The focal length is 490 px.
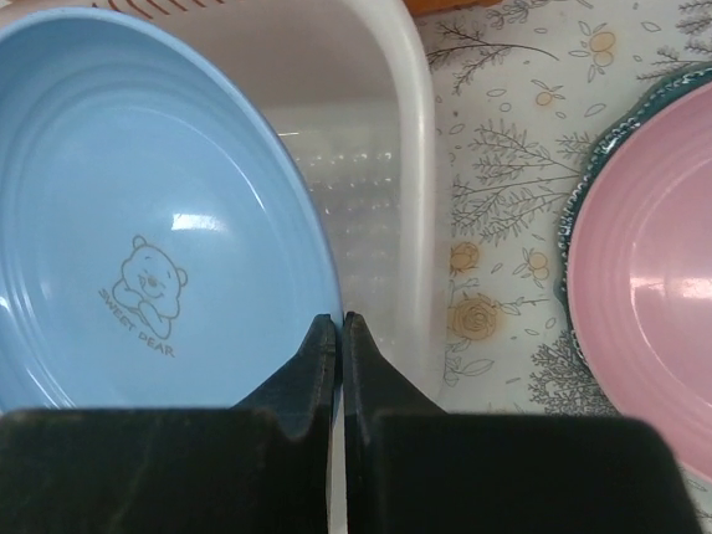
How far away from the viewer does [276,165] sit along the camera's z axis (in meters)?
0.144

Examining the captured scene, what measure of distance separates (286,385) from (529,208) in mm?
243

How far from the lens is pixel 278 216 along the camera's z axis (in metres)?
0.160

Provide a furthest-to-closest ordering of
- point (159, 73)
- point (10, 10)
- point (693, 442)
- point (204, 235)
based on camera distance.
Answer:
point (10, 10), point (693, 442), point (204, 235), point (159, 73)

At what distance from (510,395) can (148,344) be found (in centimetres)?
21.0

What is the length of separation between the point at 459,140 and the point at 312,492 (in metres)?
0.288

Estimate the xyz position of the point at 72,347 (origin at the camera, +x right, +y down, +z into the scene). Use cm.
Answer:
(-12.9, 3.6, 21.7)

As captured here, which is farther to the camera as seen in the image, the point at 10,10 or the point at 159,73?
the point at 10,10

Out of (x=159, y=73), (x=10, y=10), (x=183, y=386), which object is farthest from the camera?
(x=10, y=10)

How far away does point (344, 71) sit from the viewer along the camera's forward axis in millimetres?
281

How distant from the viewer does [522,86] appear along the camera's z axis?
297mm

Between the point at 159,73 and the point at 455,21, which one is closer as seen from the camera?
the point at 159,73

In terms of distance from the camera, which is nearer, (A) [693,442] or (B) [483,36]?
(A) [693,442]

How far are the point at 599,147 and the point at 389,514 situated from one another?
0.886ft

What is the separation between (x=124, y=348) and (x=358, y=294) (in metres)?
0.166

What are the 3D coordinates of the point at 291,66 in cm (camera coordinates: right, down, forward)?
(-3.9, -12.0, 28.9)

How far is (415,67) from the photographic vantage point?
0.174 m

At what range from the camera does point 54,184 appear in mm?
198

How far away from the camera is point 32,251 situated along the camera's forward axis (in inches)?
8.34

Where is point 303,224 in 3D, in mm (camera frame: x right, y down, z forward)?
(-16, -13, 149)

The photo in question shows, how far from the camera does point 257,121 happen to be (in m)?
0.133

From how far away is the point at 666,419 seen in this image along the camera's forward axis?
23.3cm

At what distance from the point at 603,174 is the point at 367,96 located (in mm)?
150
